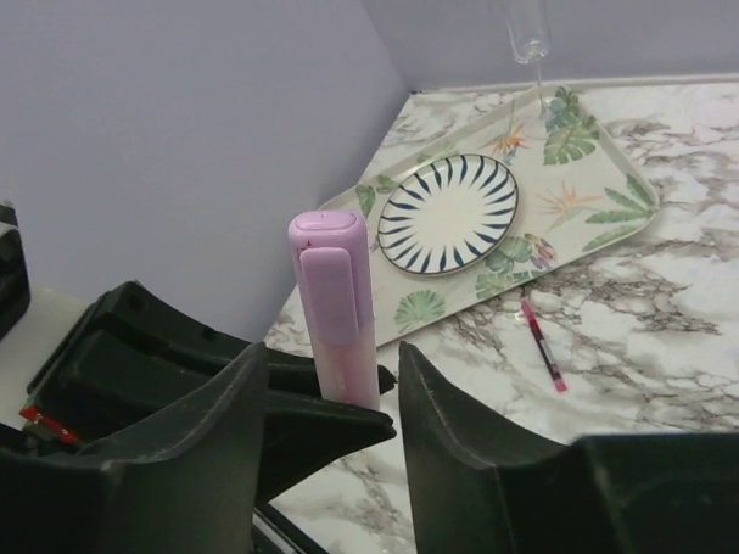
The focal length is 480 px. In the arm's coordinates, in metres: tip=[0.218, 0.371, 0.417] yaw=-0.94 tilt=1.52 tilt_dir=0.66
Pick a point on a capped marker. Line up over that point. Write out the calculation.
Capped marker: at (336, 309)
Spot straight below the gripper: (564, 543)
Offset right in the image: about 0.003 m
Offset up in the image: about 0.015 m
Image right, in the arm's axes = (cos(yaw), sin(yaw)) = (cos(-0.94), sin(-0.94)) = (0.590, -0.808)
Image up, in the arm's axes = (-sin(yaw), cos(yaw)) = (0.808, 0.590)
Move = offset right * image right + offset up * image up = 0.003 * (0.590, -0.808) + 0.015 * (0.808, 0.590) = (0.014, 0.006) m
Goal = tip + move = (0.218, 0.371) + (0.014, 0.006) = (0.232, 0.377) m
Distance to move = sqrt(0.014^2 + 0.006^2) = 0.015 m
Already lined up (within 0.02 m)? 0.015 < 0.02, so yes
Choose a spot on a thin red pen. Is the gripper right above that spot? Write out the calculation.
Thin red pen: at (543, 343)
Spot straight below the gripper: (564, 543)
Offset right in the image: about 0.029 m (as if seen from straight overhead; perspective puts the point's pixel left of the landing spot)
Offset up in the image: about 0.193 m
Image right, in the arm's axes = (cos(yaw), sin(yaw)) = (cos(-0.94), sin(-0.94)) = (0.590, -0.808)
Image up, in the arm's axes = (-sin(yaw), cos(yaw)) = (0.808, 0.590)
Move = offset right * image right + offset up * image up = 0.029 * (0.590, -0.808) + 0.193 * (0.808, 0.590) = (0.173, 0.090) m
Goal = tip + move = (0.218, 0.371) + (0.173, 0.090) = (0.391, 0.461) m
Distance to move = sqrt(0.173^2 + 0.090^2) = 0.195 m
Lined up (within 0.02 m)? 0.195 >= 0.02, so no
